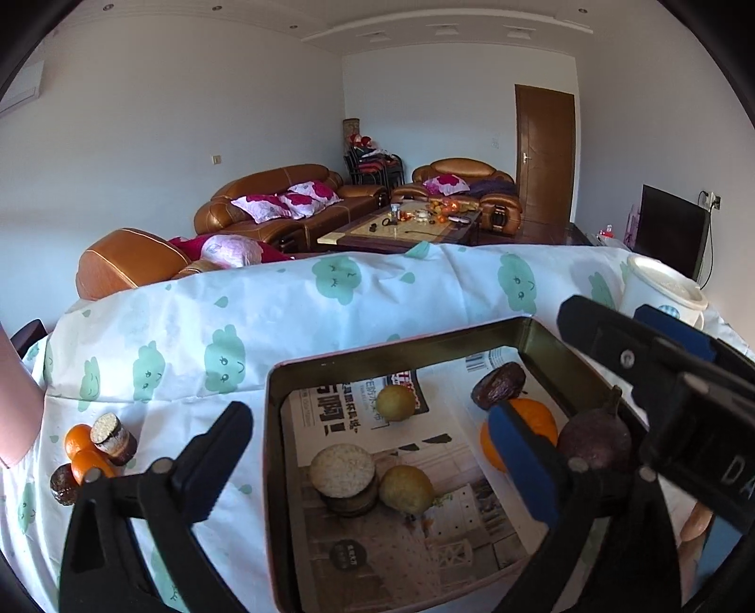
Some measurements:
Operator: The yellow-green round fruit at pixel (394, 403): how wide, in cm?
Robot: Close to 2.6 centimeters.
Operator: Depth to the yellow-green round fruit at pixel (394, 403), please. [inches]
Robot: About 7.0 inches.
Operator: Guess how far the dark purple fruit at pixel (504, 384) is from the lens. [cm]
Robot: It's about 16.7 centimeters away.
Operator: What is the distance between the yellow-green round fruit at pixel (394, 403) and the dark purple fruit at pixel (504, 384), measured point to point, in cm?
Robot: Just about 7.2 centimeters.
